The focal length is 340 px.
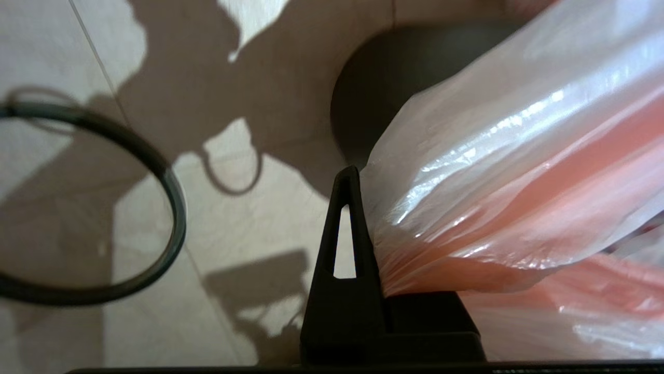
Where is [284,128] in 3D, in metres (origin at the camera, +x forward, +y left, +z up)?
(0.398, 0.057, 0.073)

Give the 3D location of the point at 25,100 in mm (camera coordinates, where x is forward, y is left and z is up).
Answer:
(325, 296, 87)

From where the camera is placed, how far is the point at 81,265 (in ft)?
1.368

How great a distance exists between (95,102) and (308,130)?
22.1 cm

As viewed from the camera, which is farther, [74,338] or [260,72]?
[74,338]

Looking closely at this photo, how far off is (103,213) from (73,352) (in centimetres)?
24.4

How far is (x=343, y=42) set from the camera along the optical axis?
37.0 cm

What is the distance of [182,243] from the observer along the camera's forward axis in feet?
1.428

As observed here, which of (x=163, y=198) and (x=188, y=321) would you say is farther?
(x=188, y=321)

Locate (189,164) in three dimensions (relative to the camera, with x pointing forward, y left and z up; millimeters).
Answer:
(391, 166, 30)

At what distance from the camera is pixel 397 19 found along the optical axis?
37.2 centimetres

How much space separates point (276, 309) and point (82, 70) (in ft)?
1.287

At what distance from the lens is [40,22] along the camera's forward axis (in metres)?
0.301

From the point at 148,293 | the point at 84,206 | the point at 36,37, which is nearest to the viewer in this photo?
the point at 36,37

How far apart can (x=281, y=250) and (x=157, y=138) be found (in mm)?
213

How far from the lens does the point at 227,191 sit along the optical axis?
41.8 centimetres

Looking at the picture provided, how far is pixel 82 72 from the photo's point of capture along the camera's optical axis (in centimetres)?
32.6

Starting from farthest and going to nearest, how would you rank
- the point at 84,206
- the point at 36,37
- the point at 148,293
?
1. the point at 148,293
2. the point at 84,206
3. the point at 36,37

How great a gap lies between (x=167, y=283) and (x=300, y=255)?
18.5 centimetres

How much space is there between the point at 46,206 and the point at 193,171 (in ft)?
0.533

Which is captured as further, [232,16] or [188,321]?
[188,321]

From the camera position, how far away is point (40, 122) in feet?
1.099

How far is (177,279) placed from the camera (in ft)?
1.511
